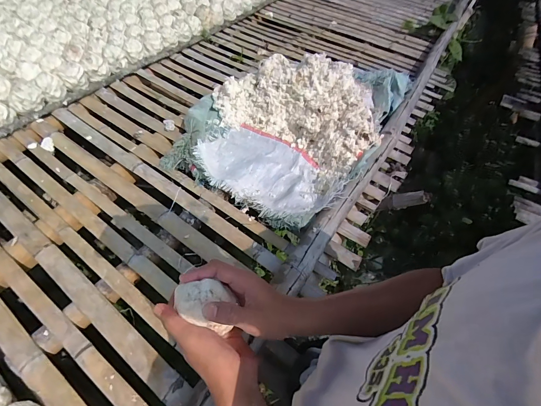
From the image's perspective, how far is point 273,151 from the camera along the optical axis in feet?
3.031

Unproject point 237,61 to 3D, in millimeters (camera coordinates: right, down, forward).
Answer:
(-146, -620, 1302)

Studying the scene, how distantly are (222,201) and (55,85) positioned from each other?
28.21 inches

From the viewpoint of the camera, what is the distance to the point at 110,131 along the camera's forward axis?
0.941m

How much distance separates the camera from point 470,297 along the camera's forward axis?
0.734 ft

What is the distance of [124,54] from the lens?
1115 mm

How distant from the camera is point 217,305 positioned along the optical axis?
32.4 cm

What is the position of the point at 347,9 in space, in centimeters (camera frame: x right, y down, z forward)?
(46.9, -118.3, 183.5)

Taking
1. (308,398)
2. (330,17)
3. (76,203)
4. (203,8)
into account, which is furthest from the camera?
(330,17)

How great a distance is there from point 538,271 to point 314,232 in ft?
1.501

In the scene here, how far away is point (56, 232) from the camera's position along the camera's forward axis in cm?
69.7

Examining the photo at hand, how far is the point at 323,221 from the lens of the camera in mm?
683

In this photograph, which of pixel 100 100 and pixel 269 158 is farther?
pixel 100 100

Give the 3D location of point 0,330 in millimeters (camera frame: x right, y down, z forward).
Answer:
(-516, 243, 550)

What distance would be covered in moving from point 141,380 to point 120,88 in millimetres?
977

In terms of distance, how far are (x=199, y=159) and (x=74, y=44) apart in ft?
2.521

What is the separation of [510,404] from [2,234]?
908 mm

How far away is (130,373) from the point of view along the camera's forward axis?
1.747ft

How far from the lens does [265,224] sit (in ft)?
2.475

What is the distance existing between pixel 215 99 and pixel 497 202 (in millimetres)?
1625

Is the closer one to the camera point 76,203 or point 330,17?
point 76,203

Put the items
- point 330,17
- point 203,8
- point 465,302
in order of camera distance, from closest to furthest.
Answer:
1. point 465,302
2. point 203,8
3. point 330,17

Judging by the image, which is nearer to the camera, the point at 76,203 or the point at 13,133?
the point at 76,203
